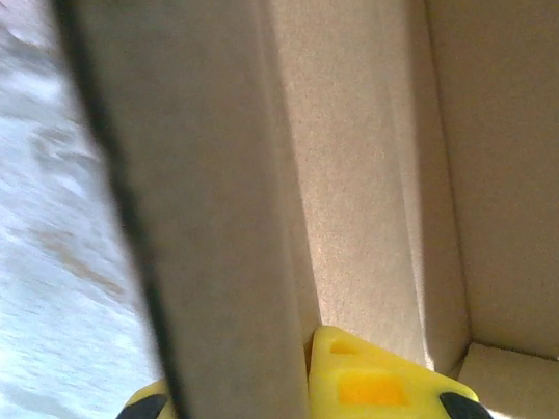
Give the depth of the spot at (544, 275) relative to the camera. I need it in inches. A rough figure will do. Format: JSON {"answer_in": 8}
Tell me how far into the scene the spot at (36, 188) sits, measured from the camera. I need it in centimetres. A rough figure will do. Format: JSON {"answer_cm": 26}
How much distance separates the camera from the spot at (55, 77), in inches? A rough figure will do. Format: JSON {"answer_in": 10}
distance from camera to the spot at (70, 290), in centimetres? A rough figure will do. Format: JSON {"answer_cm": 27}
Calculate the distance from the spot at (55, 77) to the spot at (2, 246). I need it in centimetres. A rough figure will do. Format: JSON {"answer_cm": 11}
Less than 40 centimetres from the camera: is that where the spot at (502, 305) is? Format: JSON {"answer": true}
